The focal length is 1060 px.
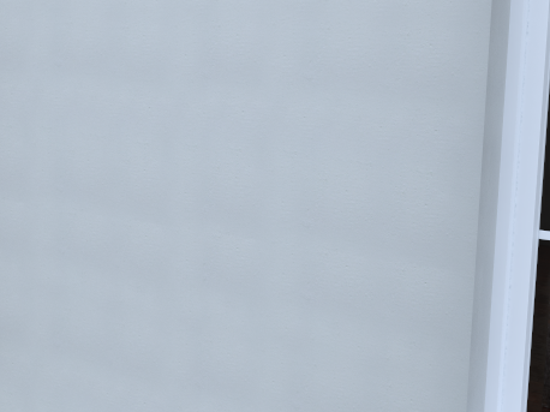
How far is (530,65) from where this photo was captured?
2.68m

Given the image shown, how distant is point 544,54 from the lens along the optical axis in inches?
105

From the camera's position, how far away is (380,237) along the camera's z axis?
310 centimetres

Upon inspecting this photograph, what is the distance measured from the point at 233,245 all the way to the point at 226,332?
0.29 metres

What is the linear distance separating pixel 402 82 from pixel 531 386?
3.44m

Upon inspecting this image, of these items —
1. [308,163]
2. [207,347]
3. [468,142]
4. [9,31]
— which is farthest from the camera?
[9,31]

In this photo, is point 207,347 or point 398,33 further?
point 207,347

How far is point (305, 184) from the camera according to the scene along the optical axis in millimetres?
3215

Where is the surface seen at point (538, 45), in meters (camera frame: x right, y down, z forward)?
(0.65, -0.40, 2.67)

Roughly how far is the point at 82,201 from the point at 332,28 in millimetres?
1155

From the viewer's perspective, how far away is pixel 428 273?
303 cm

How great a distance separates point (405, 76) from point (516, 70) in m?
0.39

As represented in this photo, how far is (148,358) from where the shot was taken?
11.9 ft

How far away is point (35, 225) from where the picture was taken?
3852mm

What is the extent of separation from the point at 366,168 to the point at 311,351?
0.60 m

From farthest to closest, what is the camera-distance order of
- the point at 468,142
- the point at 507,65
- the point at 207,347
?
the point at 207,347, the point at 468,142, the point at 507,65

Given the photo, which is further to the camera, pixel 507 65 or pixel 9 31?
pixel 9 31

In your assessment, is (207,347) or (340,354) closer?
(340,354)

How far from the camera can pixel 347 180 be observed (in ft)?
10.3

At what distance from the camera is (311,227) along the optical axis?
322 cm

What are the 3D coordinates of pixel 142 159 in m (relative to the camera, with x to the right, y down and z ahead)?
(-0.44, -0.16, 3.54)

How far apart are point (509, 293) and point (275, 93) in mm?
945

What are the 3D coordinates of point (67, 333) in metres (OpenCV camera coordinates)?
(-0.75, 0.46, 3.83)
